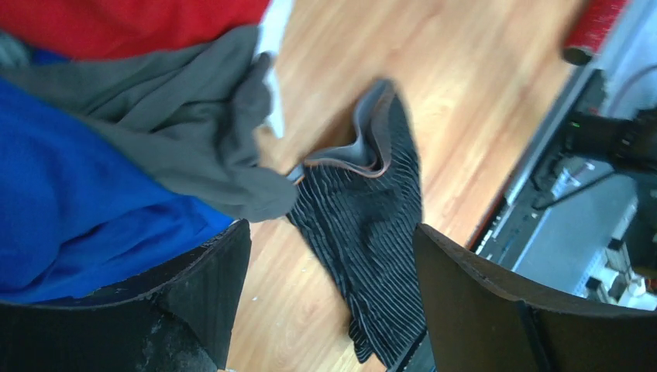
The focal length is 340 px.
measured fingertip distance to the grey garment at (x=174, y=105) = 9.3 centimetres
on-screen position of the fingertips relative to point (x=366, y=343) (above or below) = above
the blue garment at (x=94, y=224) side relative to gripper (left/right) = left
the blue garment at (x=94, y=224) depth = 16.2 centimetres
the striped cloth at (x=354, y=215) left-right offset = right 1.9 centimetres
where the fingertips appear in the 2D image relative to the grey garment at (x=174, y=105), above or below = below
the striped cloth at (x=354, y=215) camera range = 30.2 centimetres
